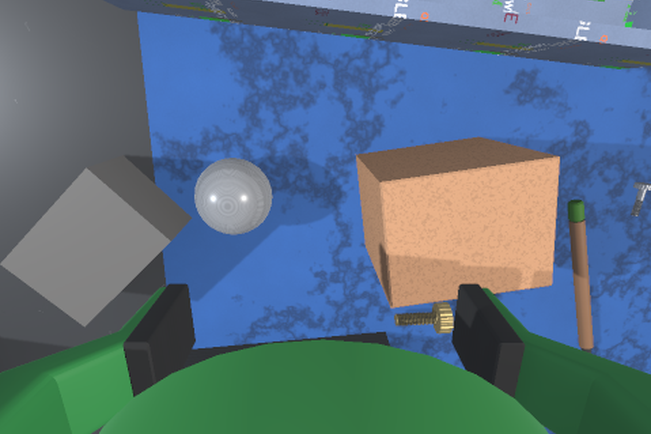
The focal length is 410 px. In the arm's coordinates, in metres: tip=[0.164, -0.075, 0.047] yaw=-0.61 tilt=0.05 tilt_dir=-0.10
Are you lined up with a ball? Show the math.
Ball: at (233, 196)
Going straight down, the gripper lands at: (314, 212)
Offset right in the picture: about -0.039 m
Offset up in the picture: about 0.019 m
Picture right, in the arm's axes = (cos(yaw), sin(yaw)) = (cos(-0.61), sin(-0.61)) = (0.820, -0.573)
Picture up, in the arm's axes = (-sin(yaw), cos(yaw)) = (0.573, 0.820)
Move = offset right * picture right + offset up * picture up = -0.039 * (0.820, -0.573) + 0.019 * (0.573, 0.820) = (-0.021, 0.038) m
Goal = tip + move = (0.164, -0.075) + (-0.021, 0.038) = (0.143, -0.037) m
Distance to move = sqrt((-0.021)^2 + 0.038^2) = 0.043 m
Lined up (within 0.02 m)? 0.043 >= 0.02, so no
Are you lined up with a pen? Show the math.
Pen: at (581, 274)
Going straight down, the gripper lands at: (314, 212)
Offset right in the picture: about 0.165 m
Offset up in the picture: about -0.040 m
Picture right, in the arm's axes = (cos(yaw), sin(yaw)) = (cos(-0.61), sin(-0.61)) = (0.820, -0.573)
Picture up, in the arm's axes = (-sin(yaw), cos(yaw)) = (0.573, 0.820)
Move = offset right * picture right + offset up * picture up = 0.165 * (0.820, -0.573) + (-0.040) * (0.573, 0.820) = (0.112, -0.127) m
Goal = tip + move = (0.164, -0.075) + (0.112, -0.127) = (0.276, -0.202) m
Distance to move = sqrt(0.112^2 + (-0.127)^2) = 0.169 m
Lined up (within 0.02 m)? 0.169 >= 0.02, so no
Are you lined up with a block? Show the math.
Block: at (97, 238)
Going straight down, the gripper lands at: (314, 212)
Offset right in the picture: about -0.106 m
Offset up in the picture: about 0.000 m
Picture right, in the arm's axes = (cos(yaw), sin(yaw)) = (cos(-0.61), sin(-0.61)) = (0.820, -0.573)
Picture up, in the arm's axes = (-sin(yaw), cos(yaw)) = (0.573, 0.820)
Move = offset right * picture right + offset up * picture up = -0.106 * (0.820, -0.573) + 0.000 * (0.573, 0.820) = (-0.087, 0.061) m
Goal = tip + move = (0.164, -0.075) + (-0.087, 0.061) = (0.077, -0.014) m
Distance to move = sqrt((-0.087)^2 + 0.061^2) = 0.106 m
Lined up (within 0.02 m)? 0.106 >= 0.02, so no
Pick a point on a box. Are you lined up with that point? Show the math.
Box: at (458, 218)
Going straight down, the gripper lands at: (314, 212)
Offset right in the picture: about 0.056 m
Offset up in the picture: about 0.019 m
Picture right, in the arm's axes = (cos(yaw), sin(yaw)) = (cos(-0.61), sin(-0.61)) = (0.820, -0.573)
Picture up, in the arm's axes = (-sin(yaw), cos(yaw)) = (0.573, 0.820)
Move = offset right * picture right + offset up * picture up = 0.056 * (0.820, -0.573) + 0.019 * (0.573, 0.820) = (0.057, -0.017) m
Goal = tip + move = (0.164, -0.075) + (0.057, -0.017) = (0.221, -0.092) m
Distance to move = sqrt(0.057^2 + (-0.017)^2) = 0.059 m
Lined up (within 0.02 m)? 0.059 >= 0.02, so no
